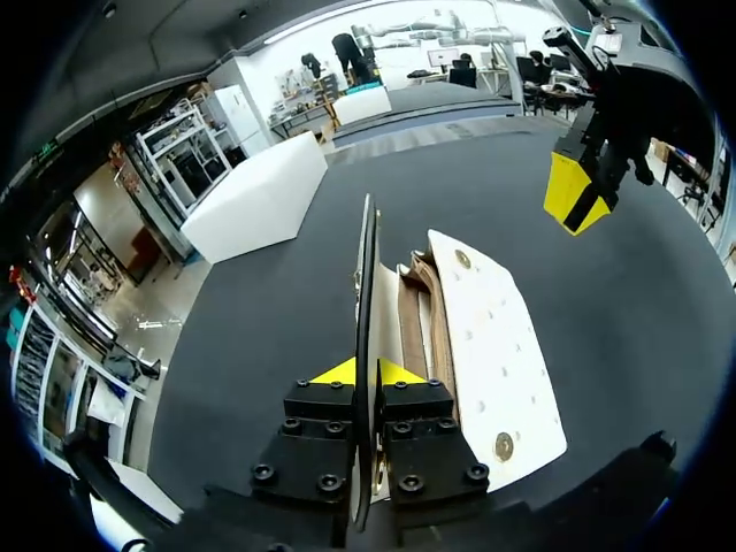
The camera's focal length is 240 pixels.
| the surface at (317,431) depth value (metres) | 0.07 |
| the surface at (266,129) distance to camera (metres) | 4.11 |
| front-most of the surface at (370,146), the surface at (396,75) | surface at (370,146) |
| farther one between the surface at (199,299) and the white panel at (495,368) | surface at (199,299) |
| z offset the surface at (434,220) from the surface at (493,377) (metres) | 0.28 |
| the white panel at (495,368) distance from the surface at (266,129) (metres) | 5.48 |
